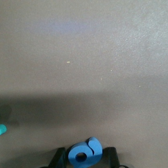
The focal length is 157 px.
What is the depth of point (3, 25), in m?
0.14
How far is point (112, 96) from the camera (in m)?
0.15
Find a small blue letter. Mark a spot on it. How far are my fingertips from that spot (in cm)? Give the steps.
Where the fingertips would meet: pixel (86, 154), depth ≈ 16.4 cm
Small blue letter: pixel (84, 152), depth ≈ 14.9 cm
Ahead = object depth − fingertip depth = 14.9 − 16.4 = -1.5 cm
Right of the fingertips ≈ -0.1 cm
Down from the fingertips ≈ -0.7 cm
Total distance = √(ahead² + right² + down²) = √((-1.5)² + (-0.1)² + (-0.7)²) = 1.7 cm
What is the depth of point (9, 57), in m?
0.14
